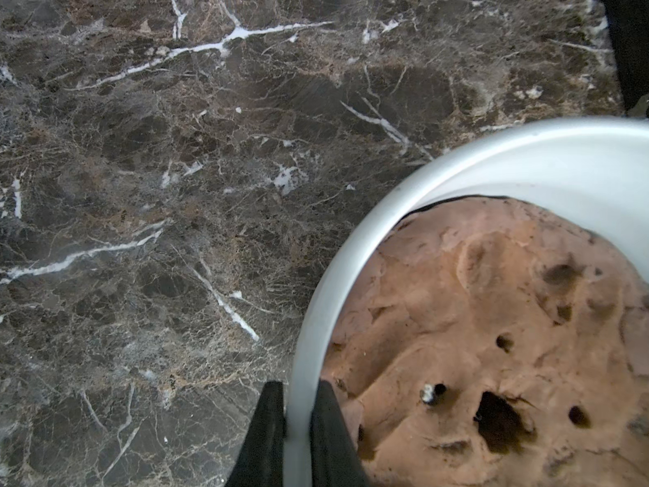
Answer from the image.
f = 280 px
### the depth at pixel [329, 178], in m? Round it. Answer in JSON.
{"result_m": 0.27}

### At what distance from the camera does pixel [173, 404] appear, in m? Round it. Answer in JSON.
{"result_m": 0.22}

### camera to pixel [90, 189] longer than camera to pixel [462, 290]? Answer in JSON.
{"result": true}

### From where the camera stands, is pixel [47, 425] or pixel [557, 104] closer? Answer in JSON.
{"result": "pixel [47, 425]"}

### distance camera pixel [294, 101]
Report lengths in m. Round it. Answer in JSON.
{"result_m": 0.28}

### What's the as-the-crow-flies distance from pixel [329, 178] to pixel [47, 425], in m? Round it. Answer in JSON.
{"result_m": 0.32}

